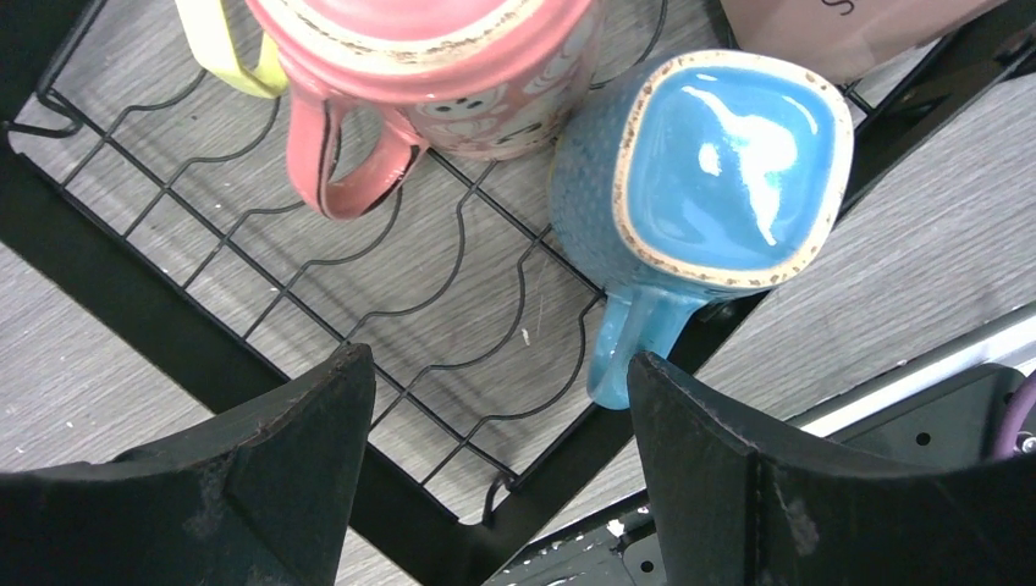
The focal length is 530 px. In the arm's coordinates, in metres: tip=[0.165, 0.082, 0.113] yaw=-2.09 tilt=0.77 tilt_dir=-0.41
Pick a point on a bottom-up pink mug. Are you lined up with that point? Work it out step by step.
Bottom-up pink mug: pixel (469, 70)
Spot straight below the gripper: (527, 312)
Error right in the image ≈ -0.001 m
Error up in the image ≈ 0.068 m
Image right, in the arm's axes = (cos(yaw), sin(yaw)) = (cos(-2.09), sin(-2.09)) = (-0.496, -0.868)
Image up, in the arm's axes = (-sin(yaw), cos(yaw)) = (0.868, -0.496)
Move = error right · image right + error up · image up = -0.001 · (-0.496, -0.868) + 0.068 · (0.868, -0.496) = (0.060, -0.033) m
New position = tip + move = (0.165, 0.082) + (0.060, -0.033) = (0.225, 0.049) m
Distance to move = √(0.060² + (-0.033)²) = 0.068 m
Lined up (within 0.02 m)? 0.068 ≥ 0.02, so no
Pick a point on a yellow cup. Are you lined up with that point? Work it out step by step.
Yellow cup: pixel (260, 82)
Spot straight below the gripper: (527, 312)
Error right in the image ≈ -0.094 m
Error up in the image ≈ 0.092 m
Image right, in the arm's axes = (cos(yaw), sin(yaw)) = (cos(-2.09), sin(-2.09)) = (-0.496, -0.868)
Image up, in the arm's axes = (-sin(yaw), cos(yaw)) = (0.868, -0.496)
Move = error right · image right + error up · image up = -0.094 · (-0.496, -0.868) + 0.092 · (0.868, -0.496) = (0.126, 0.036) m
New position = tip + move = (0.165, 0.082) + (0.126, 0.036) = (0.291, 0.118) m
Distance to move = √(0.126² + 0.036²) = 0.131 m
Lined up (within 0.02 m)? 0.131 ≥ 0.02, so no
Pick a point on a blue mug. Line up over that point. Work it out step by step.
Blue mug: pixel (699, 173)
Spot straight below the gripper: (527, 312)
Error right in the image ≈ 0.046 m
Error up in the image ≈ 0.048 m
Image right, in the arm's axes = (cos(yaw), sin(yaw)) = (cos(-2.09), sin(-2.09)) = (-0.496, -0.868)
Image up, in the arm's axes = (-sin(yaw), cos(yaw)) = (0.868, -0.496)
Move = error right · image right + error up · image up = 0.046 · (-0.496, -0.868) + 0.048 · (0.868, -0.496) = (0.019, -0.064) m
New position = tip + move = (0.165, 0.082) + (0.019, -0.064) = (0.184, 0.018) m
Distance to move = √(0.019² + (-0.064)²) = 0.067 m
Lined up already (within 0.02 m)? 0.067 ≥ 0.02, so no
